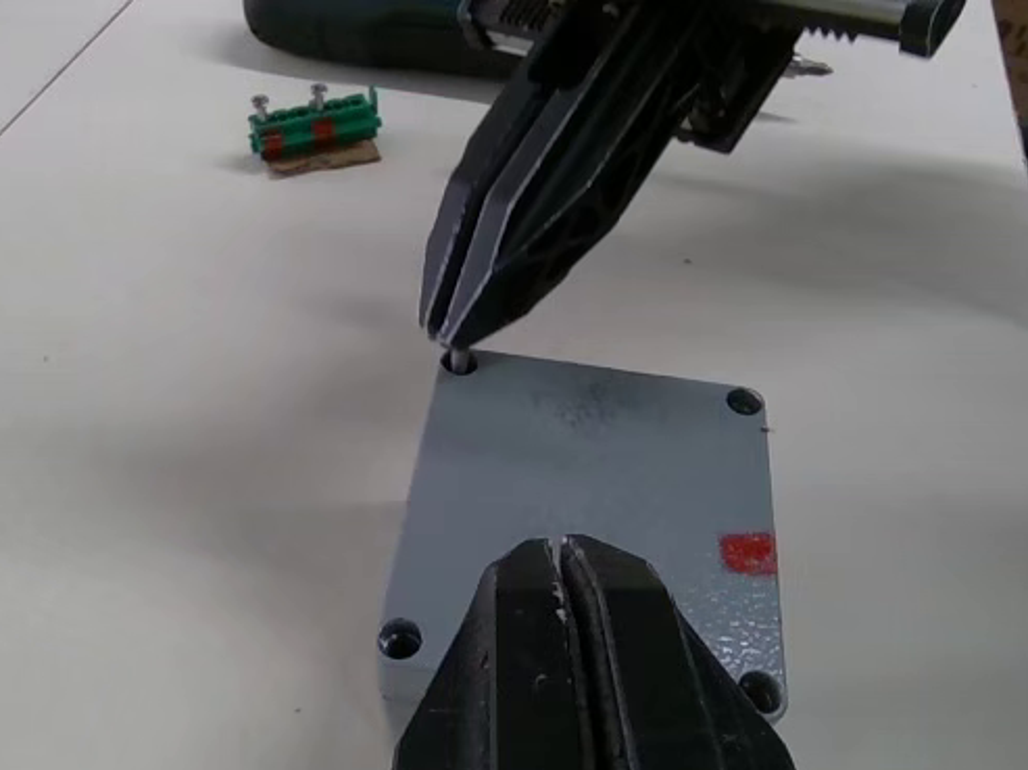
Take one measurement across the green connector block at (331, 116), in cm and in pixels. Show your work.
Real size: about 4.8 cm
Edges: (248, 134), (377, 107)
Size in pixels = sqrt((377 - 248)^2 + (134 - 107)^2) = 132 px
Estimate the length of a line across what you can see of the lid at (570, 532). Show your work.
Real size: about 7.0 cm
Edges: (397, 545), (773, 517)
Size in pixels = sqrt((773 - 397)^2 + (545 - 517)^2) = 377 px
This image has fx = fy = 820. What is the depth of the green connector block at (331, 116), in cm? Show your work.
Distance = focal length * real size / size in pixels = 820 * 4.8 / 132 = 29.8 cm
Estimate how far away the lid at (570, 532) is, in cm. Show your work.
Distance = focal length * real size / size in pixels = 820 * 7.0 / 377 = 15.2 cm
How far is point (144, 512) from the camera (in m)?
0.219
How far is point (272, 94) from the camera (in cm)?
33.1
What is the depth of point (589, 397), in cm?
16.4
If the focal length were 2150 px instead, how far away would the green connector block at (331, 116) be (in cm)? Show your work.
Distance = focal length * real size / size in pixels = 2150 * 4.8 / 132 = 78.2 cm
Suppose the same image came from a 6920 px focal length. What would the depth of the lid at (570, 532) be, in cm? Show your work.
Distance = focal length * real size / size in pixels = 6920 * 7.0 / 377 = 128.5 cm
